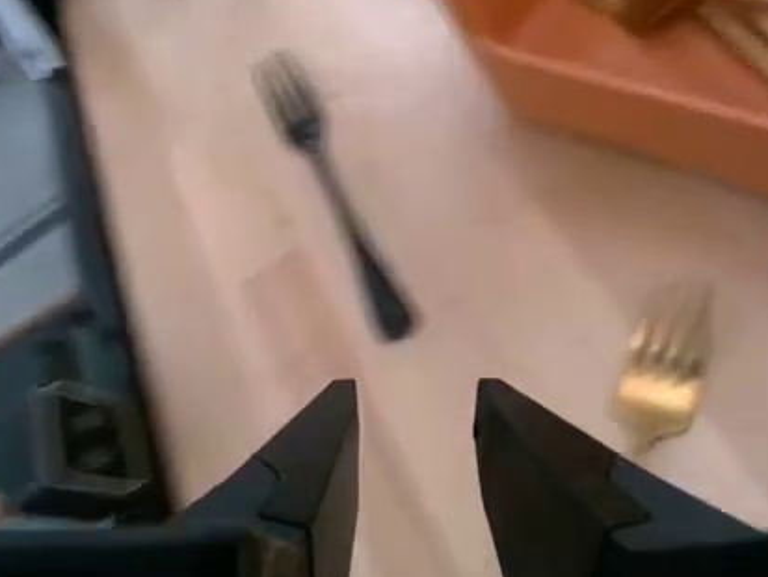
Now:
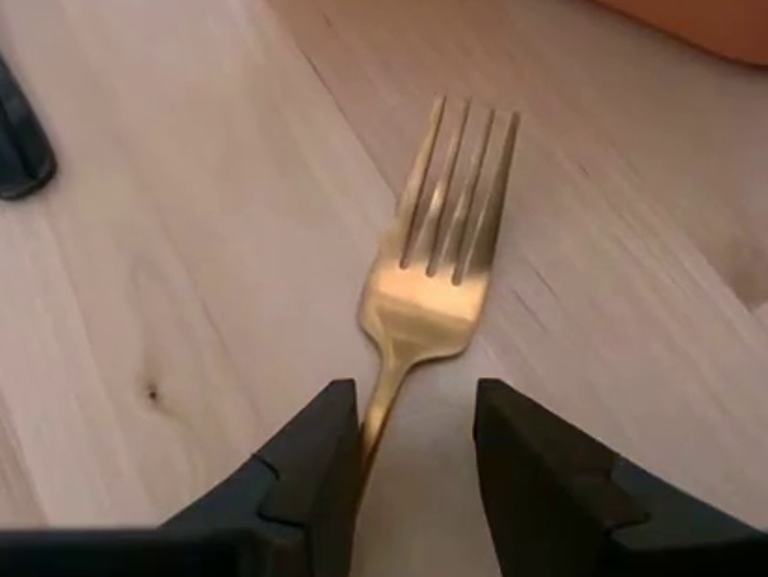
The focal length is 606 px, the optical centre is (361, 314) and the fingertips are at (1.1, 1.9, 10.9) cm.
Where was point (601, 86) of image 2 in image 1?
out of view
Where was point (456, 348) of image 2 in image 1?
[680, 428]
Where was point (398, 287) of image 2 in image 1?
[635, 390]
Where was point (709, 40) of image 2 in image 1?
out of view
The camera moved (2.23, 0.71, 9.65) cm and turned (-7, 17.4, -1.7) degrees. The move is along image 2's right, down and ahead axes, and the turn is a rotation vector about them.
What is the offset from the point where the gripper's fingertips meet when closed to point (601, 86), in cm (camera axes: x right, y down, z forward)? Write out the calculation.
Match in image 1: out of view, so can't triangulate
Estimated depth: about 13.3 cm
Right of the camera = (x - centre x) * depth / focal length = (601 - 361) * 13.3 / 606 = 5.3 cm
Down from the camera = (y - centre y) * depth / focal length = (86 - 314) * 13.3 / 606 = -5.0 cm
Offset = (right, down, depth) - fingertips = (5.3, -5.0, 13.3) - (1.1, 1.9, 10.9) = (4.2, -6.9, 2.4) cm
If I closed now, would that point be between the fingertips? no
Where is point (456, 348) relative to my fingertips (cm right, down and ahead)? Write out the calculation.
Match in image 1: (680, 428)
Lens distortion: small, but there's too little parallax to triangulate reliably
Estimated depth: about 11.8 cm
Right of the camera = (x - centre x) * depth / focal length = (456 - 361) * 11.8 / 606 = 1.8 cm
Down from the camera = (y - centre y) * depth / focal length = (348 - 314) * 11.8 / 606 = 0.7 cm
Offset = (right, down, depth) - fingertips = (1.8, 0.7, 11.8) - (1.1, 1.9, 10.9) = (0.7, -1.2, 0.9) cm
If I closed now, would that point be between the fingertips? maybe
